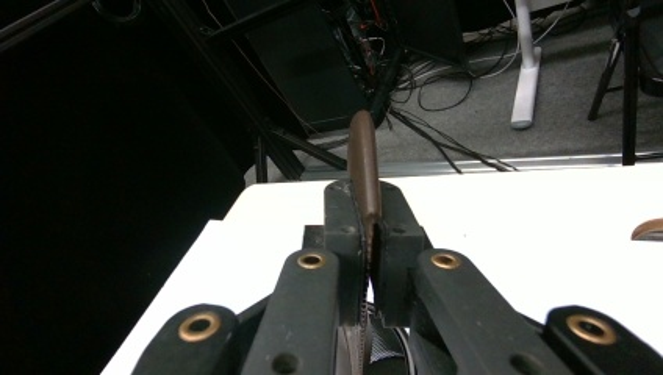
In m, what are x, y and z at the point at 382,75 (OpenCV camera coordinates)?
(0.264, -0.571, 1.743)

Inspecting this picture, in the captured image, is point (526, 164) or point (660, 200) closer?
point (660, 200)

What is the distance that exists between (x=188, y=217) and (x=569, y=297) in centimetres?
134.2

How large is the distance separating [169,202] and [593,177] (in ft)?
4.267

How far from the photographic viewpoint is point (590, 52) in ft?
4.397

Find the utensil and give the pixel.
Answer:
(363, 166)

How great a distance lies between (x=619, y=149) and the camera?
3.288 ft

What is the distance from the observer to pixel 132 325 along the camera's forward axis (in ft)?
3.801

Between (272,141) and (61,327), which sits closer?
(61,327)

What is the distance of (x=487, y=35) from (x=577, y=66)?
0.539 meters

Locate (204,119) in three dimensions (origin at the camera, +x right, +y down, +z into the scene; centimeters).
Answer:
(-55.7, -29.6, 149.1)

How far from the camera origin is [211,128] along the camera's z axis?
4.997 feet

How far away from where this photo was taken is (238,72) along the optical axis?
135.0 cm

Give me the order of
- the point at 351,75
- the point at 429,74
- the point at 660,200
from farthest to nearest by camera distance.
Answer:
1. the point at 429,74
2. the point at 351,75
3. the point at 660,200

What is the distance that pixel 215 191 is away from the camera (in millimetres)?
1477

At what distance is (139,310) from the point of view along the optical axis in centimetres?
118.3

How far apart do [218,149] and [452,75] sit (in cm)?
117.1

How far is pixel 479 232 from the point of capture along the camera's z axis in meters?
0.338
